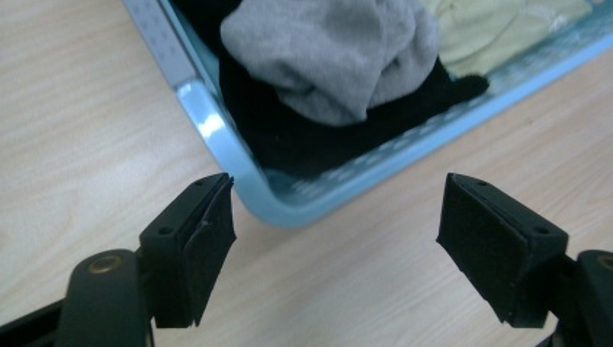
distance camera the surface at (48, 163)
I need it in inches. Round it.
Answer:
7 in
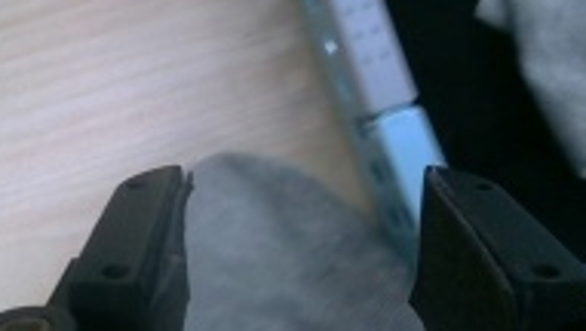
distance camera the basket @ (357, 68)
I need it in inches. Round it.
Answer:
6 in
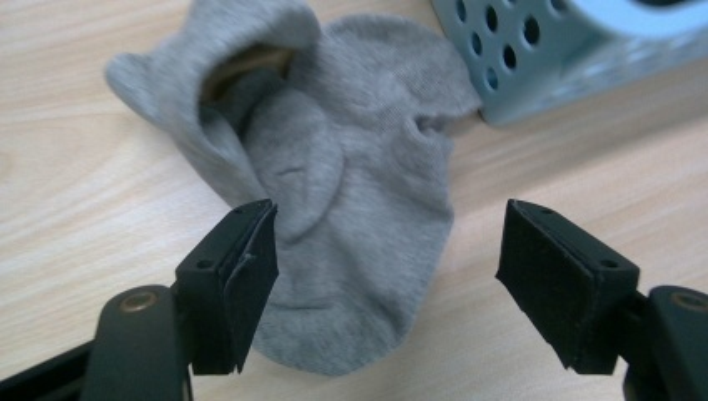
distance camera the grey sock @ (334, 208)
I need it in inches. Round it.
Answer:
5 in
